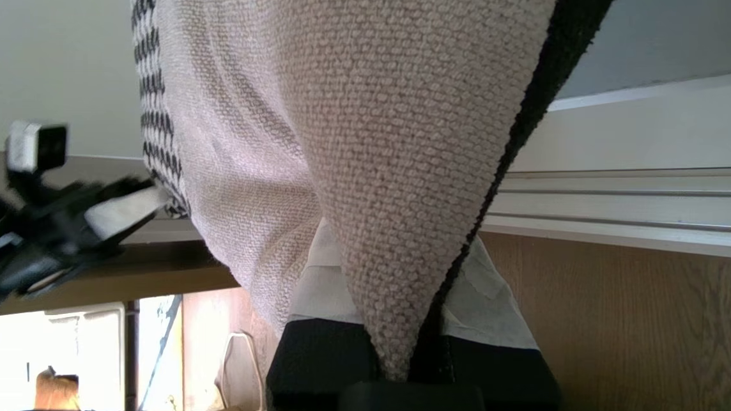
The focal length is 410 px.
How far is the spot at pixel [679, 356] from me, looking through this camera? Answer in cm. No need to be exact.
58 cm.

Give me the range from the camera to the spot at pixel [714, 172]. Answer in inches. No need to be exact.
19 in.

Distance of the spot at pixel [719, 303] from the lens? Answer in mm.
541 mm.

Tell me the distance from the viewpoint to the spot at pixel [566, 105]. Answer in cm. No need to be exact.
60 cm.

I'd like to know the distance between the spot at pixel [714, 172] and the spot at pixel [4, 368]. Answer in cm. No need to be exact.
317 cm.

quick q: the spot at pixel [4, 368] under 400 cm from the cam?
Yes.

